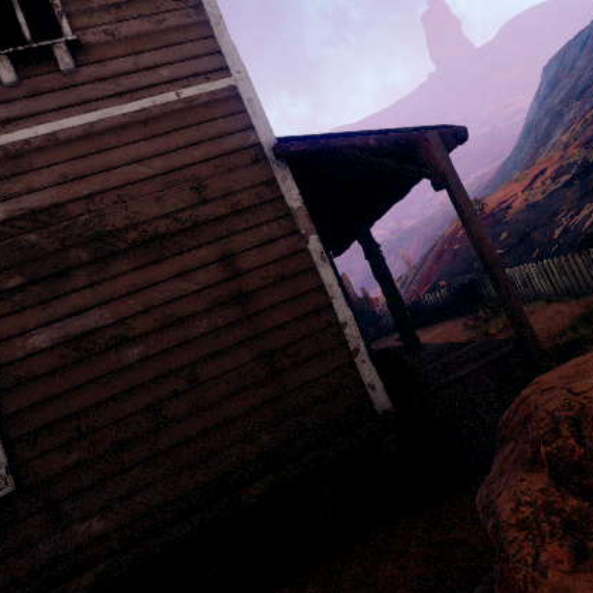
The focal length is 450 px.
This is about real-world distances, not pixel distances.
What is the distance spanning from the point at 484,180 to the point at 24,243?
73.2 meters

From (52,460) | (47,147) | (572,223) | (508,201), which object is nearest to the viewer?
(52,460)

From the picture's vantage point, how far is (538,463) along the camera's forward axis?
6.88 ft

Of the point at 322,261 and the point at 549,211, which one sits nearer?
the point at 322,261

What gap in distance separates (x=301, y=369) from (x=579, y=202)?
53.6 feet

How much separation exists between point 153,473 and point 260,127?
363cm

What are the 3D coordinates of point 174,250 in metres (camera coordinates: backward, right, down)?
(-4.66, -1.22, -0.49)

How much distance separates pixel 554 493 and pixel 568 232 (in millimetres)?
16047

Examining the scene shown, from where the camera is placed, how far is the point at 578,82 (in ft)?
120

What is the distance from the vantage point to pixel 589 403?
1989 millimetres

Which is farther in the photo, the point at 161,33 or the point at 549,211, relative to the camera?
the point at 549,211

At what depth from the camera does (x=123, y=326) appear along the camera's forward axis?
4.52 m

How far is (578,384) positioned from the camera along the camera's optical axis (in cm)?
218

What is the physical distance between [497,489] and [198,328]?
123 inches

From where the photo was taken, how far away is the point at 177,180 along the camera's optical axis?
4774mm

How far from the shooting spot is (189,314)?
4607mm

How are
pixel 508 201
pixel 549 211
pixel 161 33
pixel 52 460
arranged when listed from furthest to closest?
pixel 508 201 → pixel 549 211 → pixel 161 33 → pixel 52 460

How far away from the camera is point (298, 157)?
502cm

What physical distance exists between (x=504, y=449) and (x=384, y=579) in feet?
6.48

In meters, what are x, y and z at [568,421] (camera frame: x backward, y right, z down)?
(-2.04, 1.25, 0.56)

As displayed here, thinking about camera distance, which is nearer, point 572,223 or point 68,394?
point 68,394

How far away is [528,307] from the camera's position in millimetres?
11024

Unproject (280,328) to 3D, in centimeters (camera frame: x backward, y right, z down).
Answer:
(-473, -15, 30)
